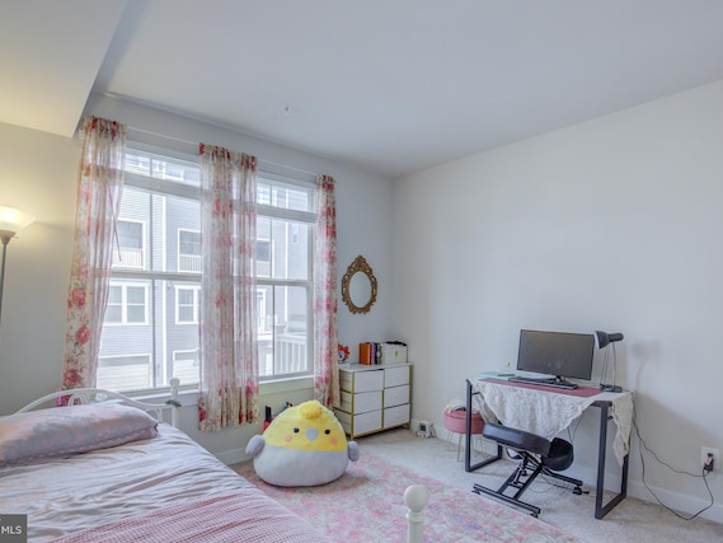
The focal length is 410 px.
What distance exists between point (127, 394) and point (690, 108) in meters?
4.43

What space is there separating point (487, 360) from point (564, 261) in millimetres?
1140

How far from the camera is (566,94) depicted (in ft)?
9.68

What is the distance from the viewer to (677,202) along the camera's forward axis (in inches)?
117

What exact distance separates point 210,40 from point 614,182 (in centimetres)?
301

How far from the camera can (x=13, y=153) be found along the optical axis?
8.31 ft

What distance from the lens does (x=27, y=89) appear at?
2.14 metres

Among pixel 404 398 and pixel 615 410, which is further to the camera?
pixel 404 398

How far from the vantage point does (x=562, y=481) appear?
10.8ft

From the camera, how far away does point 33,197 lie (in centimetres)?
260

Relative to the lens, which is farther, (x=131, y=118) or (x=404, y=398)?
(x=404, y=398)

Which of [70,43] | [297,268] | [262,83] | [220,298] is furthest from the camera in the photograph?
[297,268]

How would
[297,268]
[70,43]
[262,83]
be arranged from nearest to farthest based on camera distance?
[70,43] → [262,83] → [297,268]

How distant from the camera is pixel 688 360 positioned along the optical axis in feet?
9.45

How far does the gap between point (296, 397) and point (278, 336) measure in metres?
0.60

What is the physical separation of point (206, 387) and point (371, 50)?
2.67 metres

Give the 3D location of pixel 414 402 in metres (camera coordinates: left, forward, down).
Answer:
(-0.58, 4.54, 1.44)

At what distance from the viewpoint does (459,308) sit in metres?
4.19

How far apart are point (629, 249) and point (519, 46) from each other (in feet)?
5.77

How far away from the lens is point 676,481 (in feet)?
9.45

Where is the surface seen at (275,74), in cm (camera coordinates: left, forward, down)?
(56, 262, -126)

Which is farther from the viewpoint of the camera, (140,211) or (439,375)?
(439,375)

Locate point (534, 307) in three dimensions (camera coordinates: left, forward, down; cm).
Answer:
(-150, 366, 31)
